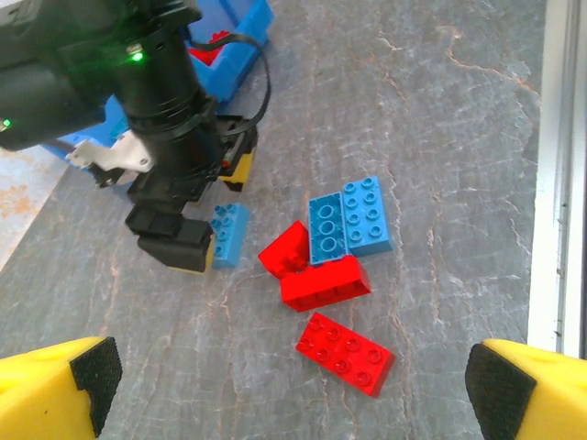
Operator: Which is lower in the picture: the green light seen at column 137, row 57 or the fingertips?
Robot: The fingertips are lower in the picture.
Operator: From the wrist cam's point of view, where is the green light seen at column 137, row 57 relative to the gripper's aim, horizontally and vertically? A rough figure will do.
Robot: Roughly 0.09 metres to the left and 0.07 metres up.
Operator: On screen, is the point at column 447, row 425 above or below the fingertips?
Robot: The point at column 447, row 425 appears below the fingertips in the camera image.
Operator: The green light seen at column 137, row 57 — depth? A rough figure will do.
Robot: 0.21 metres or so.
